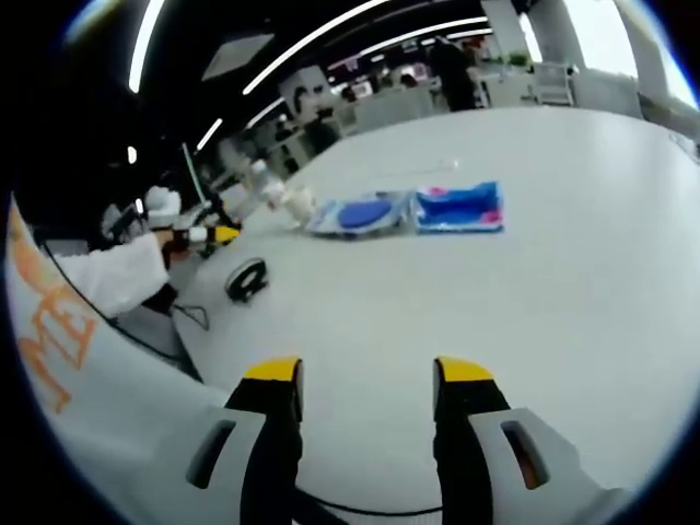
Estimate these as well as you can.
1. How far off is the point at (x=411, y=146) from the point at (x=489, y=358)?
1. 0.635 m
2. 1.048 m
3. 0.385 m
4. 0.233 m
1.
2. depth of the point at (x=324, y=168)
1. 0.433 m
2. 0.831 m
2.
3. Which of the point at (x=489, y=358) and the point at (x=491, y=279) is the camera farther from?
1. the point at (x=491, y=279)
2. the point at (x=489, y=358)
1.
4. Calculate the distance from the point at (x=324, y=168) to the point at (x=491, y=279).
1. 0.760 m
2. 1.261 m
1.
